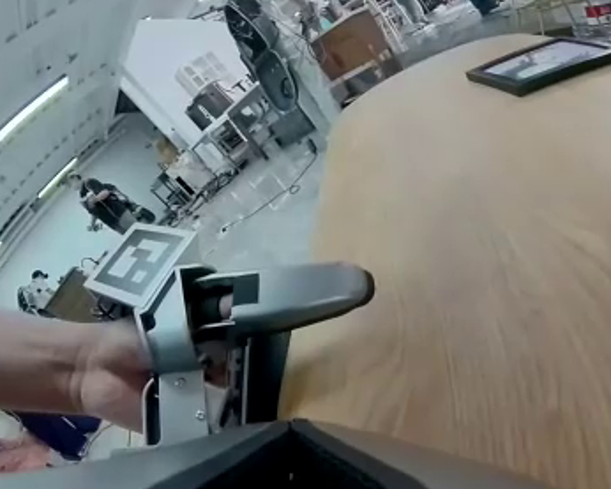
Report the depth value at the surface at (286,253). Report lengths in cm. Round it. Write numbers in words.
One hundred thirty-three centimetres.

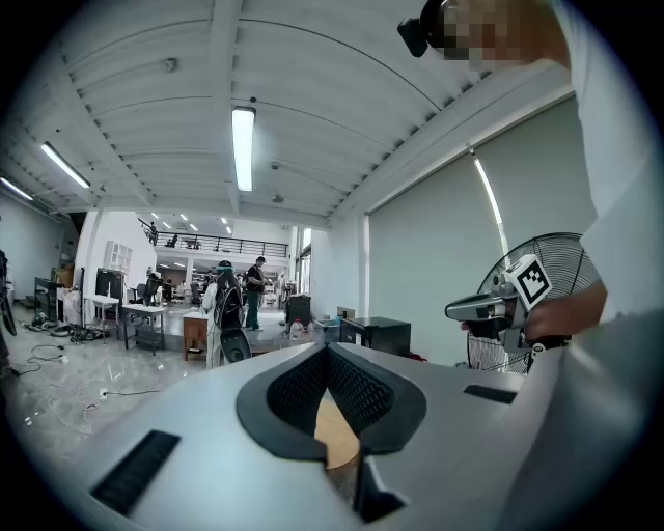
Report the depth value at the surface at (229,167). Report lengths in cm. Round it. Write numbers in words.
One hundred sixty-four centimetres.

